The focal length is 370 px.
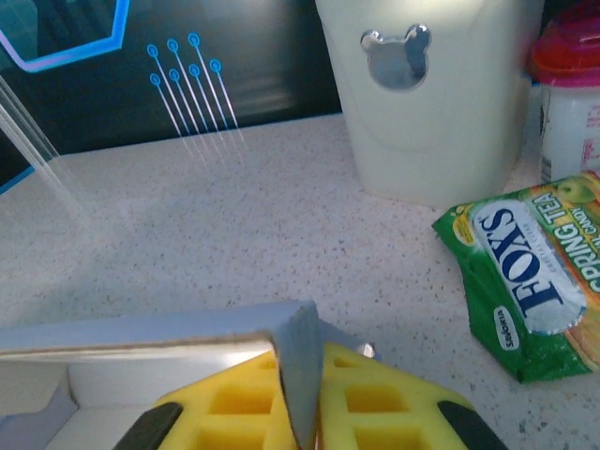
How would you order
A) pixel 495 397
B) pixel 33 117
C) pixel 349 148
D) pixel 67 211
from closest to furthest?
pixel 495 397 < pixel 349 148 < pixel 67 211 < pixel 33 117

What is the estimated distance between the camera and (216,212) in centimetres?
37.9

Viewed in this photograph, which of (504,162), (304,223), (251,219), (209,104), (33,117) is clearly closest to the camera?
(504,162)

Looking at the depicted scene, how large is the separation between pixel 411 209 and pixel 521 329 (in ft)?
0.436

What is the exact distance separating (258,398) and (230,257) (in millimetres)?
250

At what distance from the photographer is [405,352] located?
0.207 m

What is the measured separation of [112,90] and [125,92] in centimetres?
2.3

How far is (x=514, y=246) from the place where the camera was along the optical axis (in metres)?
0.213

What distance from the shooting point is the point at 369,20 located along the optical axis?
0.227m

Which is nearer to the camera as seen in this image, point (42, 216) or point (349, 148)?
point (349, 148)

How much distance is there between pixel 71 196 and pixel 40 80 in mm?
262

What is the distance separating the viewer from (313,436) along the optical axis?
62 mm

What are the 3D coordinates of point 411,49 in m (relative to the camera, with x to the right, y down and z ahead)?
(0.067, -0.110, 0.224)

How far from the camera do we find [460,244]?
0.784 ft

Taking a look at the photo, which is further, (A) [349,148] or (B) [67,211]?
(B) [67,211]

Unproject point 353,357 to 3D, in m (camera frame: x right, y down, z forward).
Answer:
(0.012, 0.029, 0.082)

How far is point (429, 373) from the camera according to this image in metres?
0.194

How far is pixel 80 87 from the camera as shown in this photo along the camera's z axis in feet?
2.006

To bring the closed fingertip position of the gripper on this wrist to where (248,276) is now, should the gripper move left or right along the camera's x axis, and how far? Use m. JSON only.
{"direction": "left", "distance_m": 0.043}

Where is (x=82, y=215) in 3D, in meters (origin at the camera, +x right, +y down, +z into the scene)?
(-0.276, -0.017, 0.458)

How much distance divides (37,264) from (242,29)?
14.96 inches

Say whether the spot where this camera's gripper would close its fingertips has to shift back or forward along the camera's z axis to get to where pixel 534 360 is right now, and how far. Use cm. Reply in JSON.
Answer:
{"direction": "forward", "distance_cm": 8.5}

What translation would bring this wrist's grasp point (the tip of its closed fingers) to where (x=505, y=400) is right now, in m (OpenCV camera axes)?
(0.097, 0.048, 0.081)

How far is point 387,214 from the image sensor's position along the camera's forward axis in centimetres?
30.4

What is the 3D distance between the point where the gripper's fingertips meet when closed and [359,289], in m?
0.163

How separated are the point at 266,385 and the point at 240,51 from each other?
52.2 cm

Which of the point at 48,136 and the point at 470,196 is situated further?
the point at 48,136
